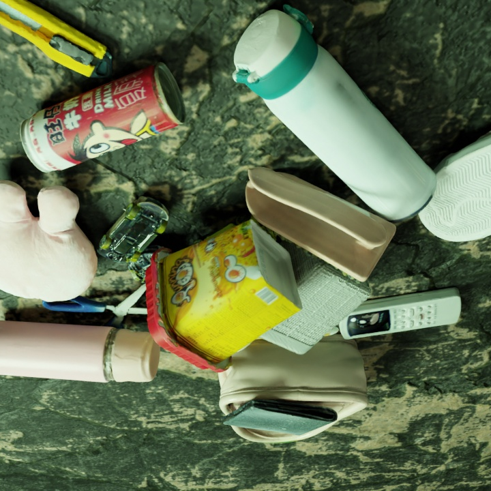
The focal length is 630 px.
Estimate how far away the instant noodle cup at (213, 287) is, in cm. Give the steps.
Endpoints: (148, 327), (293, 273)
Physical span ≈ 15.3 cm
Span in the image = √((293 − 148)² + (327 − 273)²) = 155 px
Depth = focal length × physical span ÷ span in the image = 630 × 15.3 ÷ 155 = 62.2 cm
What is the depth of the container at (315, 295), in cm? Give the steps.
Endpoints: (283, 246), (367, 284)
Physical span ≈ 9.9 cm
Span in the image = √((367 − 283)² + (284 − 246)²) = 92 px
Depth = focal length × physical span ÷ span in the image = 630 × 9.9 ÷ 92 = 67.8 cm
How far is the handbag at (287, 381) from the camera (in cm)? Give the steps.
Endpoints: (220, 389), (366, 389)
Physical span ≈ 20.4 cm
Span in the image = 366 − 220 = 146 px
Depth = focal length × physical span ÷ span in the image = 630 × 20.4 ÷ 146 = 88.0 cm
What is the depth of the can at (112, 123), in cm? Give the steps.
Endpoints: (24, 152), (179, 90)
Physical span ≈ 14.2 cm
Span in the image = √((179 − 24)² + (152 − 90)²) = 167 px
Depth = focal length × physical span ÷ span in the image = 630 × 14.2 ÷ 167 = 53.6 cm
